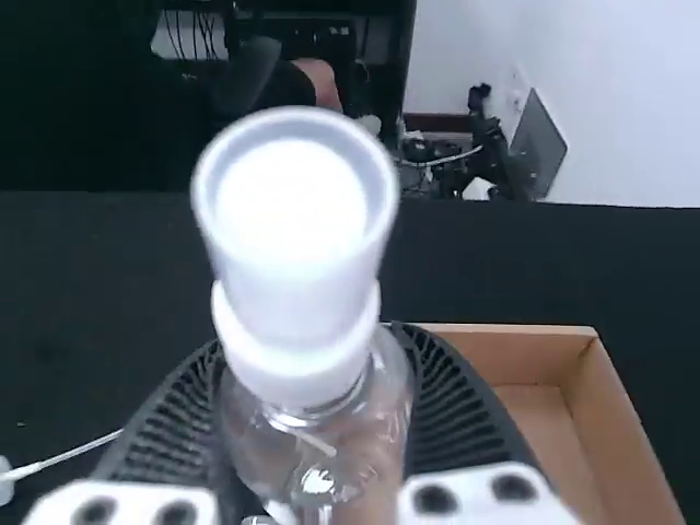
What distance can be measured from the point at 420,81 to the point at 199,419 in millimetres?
1604

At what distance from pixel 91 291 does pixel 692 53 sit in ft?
2.65

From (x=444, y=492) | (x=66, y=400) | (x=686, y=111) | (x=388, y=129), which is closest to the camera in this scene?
(x=444, y=492)

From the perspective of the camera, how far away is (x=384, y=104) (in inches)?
59.73

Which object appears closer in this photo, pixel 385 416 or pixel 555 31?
pixel 385 416

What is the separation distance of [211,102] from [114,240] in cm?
46.4

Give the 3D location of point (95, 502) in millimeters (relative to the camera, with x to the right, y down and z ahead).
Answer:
(-38, 38, 76)

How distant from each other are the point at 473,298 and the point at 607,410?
110 mm

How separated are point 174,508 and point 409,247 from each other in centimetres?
29.6

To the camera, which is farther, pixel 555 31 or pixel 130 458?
pixel 555 31

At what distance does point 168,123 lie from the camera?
695 mm

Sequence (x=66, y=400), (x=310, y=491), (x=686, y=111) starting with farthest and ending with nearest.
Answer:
1. (x=686, y=111)
2. (x=66, y=400)
3. (x=310, y=491)

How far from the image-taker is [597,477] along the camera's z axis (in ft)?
0.81

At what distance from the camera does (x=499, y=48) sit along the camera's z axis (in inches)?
53.63

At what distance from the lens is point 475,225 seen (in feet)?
1.24

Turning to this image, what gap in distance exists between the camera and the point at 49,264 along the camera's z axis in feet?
1.08

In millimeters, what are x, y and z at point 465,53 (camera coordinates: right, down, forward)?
(364, -602, 1475)

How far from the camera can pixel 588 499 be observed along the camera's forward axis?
244 millimetres

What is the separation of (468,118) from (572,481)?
1.44 meters

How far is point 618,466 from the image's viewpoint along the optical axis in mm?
231

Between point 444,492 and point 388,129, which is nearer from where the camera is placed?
point 444,492

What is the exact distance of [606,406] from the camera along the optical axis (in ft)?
0.79

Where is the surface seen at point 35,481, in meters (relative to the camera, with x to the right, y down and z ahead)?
(-0.150, 0.110, 0.242)
